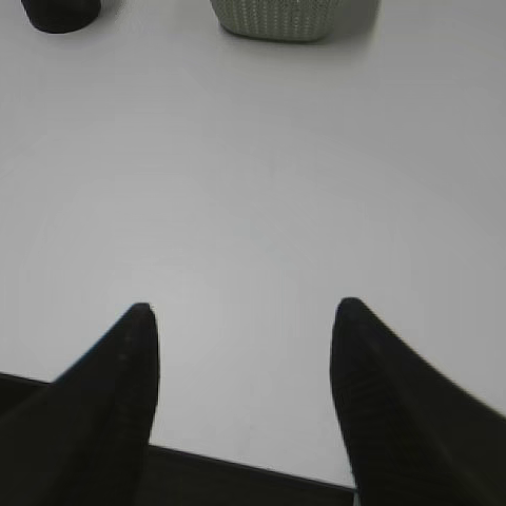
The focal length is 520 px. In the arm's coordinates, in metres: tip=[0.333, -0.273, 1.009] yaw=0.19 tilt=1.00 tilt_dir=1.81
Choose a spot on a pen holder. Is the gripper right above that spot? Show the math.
Pen holder: pixel (276, 20)
Spot straight below the gripper: (268, 479)
Gap right in the image ~ 0.022 m
Gap up in the image ~ 0.389 m
Image right, in the arm's axes = (cos(yaw), sin(yaw)) = (cos(0.19), sin(0.19)) = (0.982, 0.189)
Image up, in the arm's axes = (-sin(yaw), cos(yaw)) = (-0.189, 0.982)
Move = gap right * image right + gap up * image up = 0.022 * (0.982, 0.189) + 0.389 * (-0.189, 0.982) = (-0.052, 0.386) m
Target = tip + move = (0.333, -0.273) + (-0.052, 0.386) = (0.281, 0.113) m
Distance to move = sqrt((-0.052)**2 + 0.386**2) = 0.389 m
Lined up (within 0.02 m)? 0.389 >= 0.02, so no
